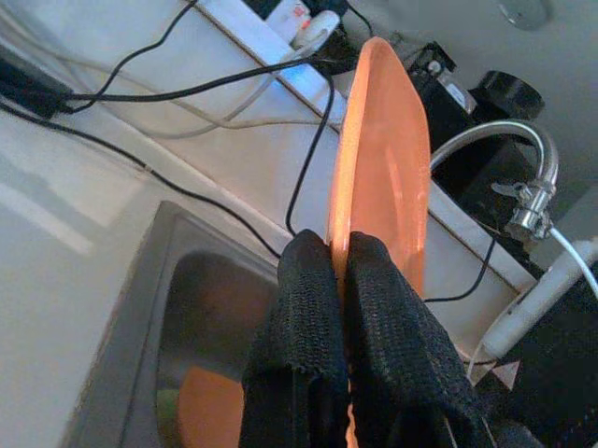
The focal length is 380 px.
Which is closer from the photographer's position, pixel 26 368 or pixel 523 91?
pixel 26 368

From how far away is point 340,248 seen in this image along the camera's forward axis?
8.5cm

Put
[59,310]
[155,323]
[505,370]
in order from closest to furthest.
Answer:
[59,310] < [155,323] < [505,370]

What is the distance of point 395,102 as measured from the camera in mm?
187

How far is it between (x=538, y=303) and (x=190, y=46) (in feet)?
2.093

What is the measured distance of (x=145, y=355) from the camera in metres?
0.227

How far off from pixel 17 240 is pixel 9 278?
1.53 inches

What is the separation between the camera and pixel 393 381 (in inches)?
2.26

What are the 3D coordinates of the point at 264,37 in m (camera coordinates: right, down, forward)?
(-0.043, -0.229, 0.449)

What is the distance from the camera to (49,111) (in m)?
0.393

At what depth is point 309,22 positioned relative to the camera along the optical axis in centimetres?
48.7

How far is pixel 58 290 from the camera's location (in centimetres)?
22.3

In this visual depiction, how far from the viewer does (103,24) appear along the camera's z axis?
1.369 ft

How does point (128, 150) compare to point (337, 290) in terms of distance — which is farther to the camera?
point (128, 150)

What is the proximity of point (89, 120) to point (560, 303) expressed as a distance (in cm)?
70.6

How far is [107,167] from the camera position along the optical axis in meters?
0.412

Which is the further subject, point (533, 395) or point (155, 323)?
point (533, 395)

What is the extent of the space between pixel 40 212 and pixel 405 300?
0.294 m

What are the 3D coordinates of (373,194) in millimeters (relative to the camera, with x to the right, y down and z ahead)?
(38, -18, 199)

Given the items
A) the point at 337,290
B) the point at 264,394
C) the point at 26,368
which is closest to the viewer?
the point at 264,394

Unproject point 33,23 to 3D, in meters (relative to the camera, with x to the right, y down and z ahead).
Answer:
(-0.289, -0.222, 0.404)

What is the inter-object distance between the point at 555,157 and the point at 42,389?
17.33 inches

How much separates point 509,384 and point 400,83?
1.848 feet
